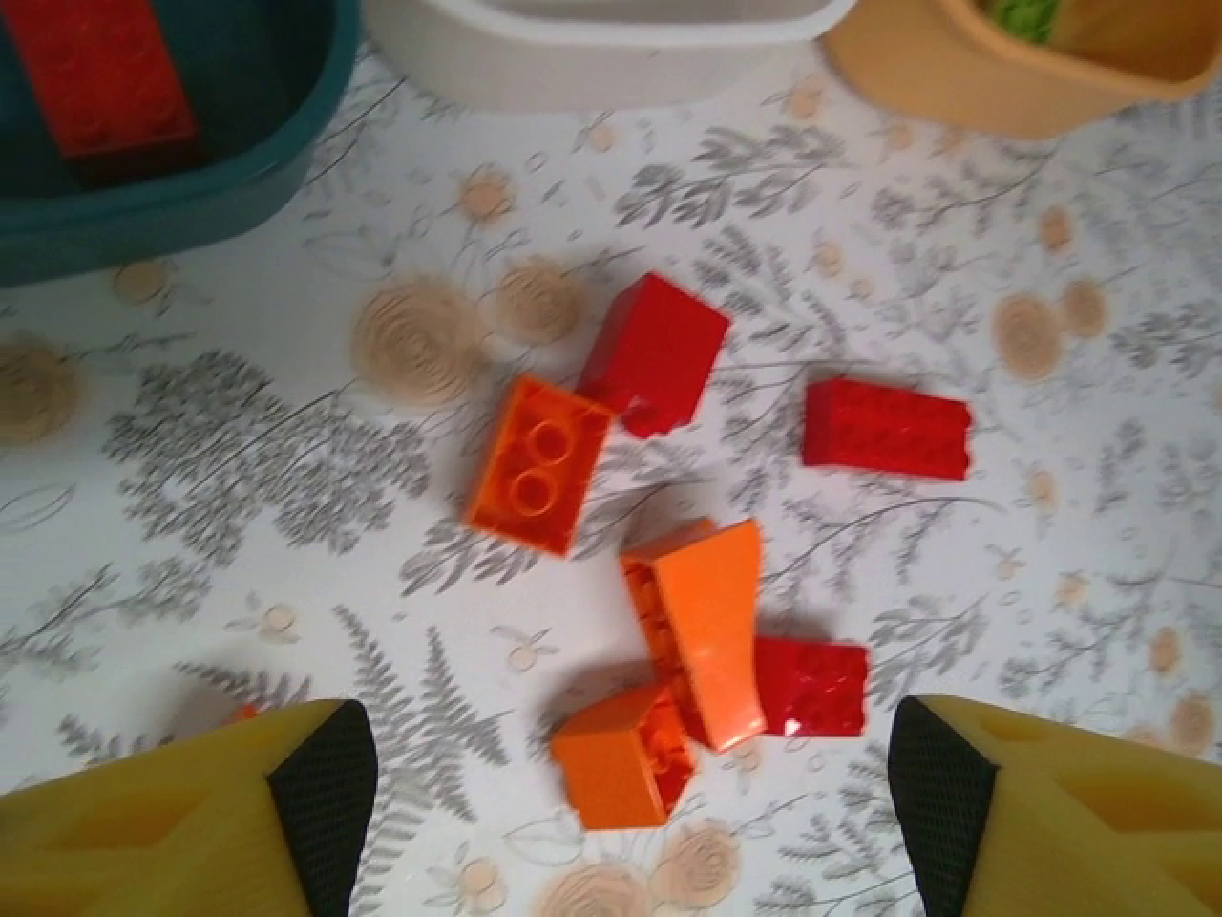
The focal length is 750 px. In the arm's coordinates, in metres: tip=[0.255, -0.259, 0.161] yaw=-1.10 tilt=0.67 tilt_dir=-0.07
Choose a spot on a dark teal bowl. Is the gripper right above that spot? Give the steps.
Dark teal bowl: pixel (264, 65)
Going straight down, the gripper lands at: (450, 620)
Gap right in the picture ≈ -0.058 m
Gap up in the picture ≈ 0.164 m
Picture right, in the arm's axes = (cos(yaw), sin(yaw)) = (cos(-1.10), sin(-1.10)) = (0.454, -0.891)
Picture up, in the arm's axes = (-sin(yaw), cos(yaw)) = (0.891, 0.454)
Move = gap right · picture right + gap up · picture up = -0.058 · (0.454, -0.891) + 0.164 · (0.891, 0.454) = (0.120, 0.126) m
New position = tip + move = (0.255, -0.259) + (0.120, 0.126) = (0.375, -0.133) m
Distance to move = √(0.120² + 0.126²) = 0.174 m
Lined up (within 0.02 m)? 0.174 ≥ 0.02, so no
